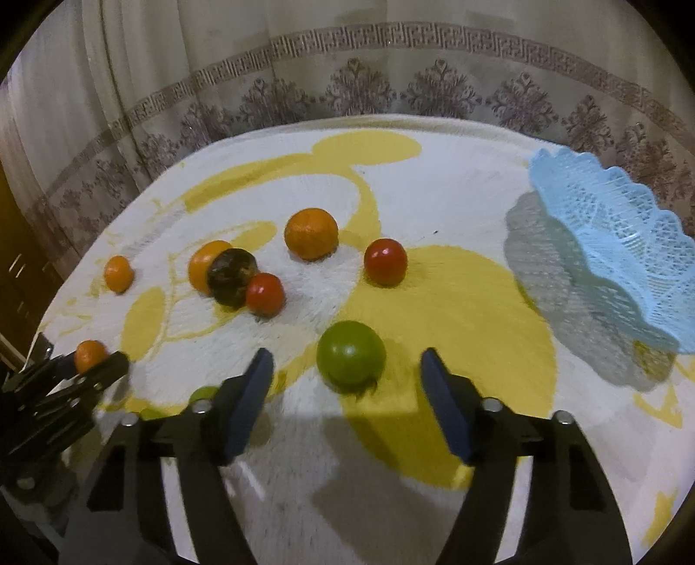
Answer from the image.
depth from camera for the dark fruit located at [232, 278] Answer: 16.4 centimeters
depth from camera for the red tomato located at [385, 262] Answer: 16.4 centimeters
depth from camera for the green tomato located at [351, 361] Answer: 12.0 centimeters
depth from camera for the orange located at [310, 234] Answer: 18.4 centimeters
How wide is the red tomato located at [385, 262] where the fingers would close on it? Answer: 2.8 centimeters
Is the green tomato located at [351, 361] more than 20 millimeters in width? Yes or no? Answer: yes
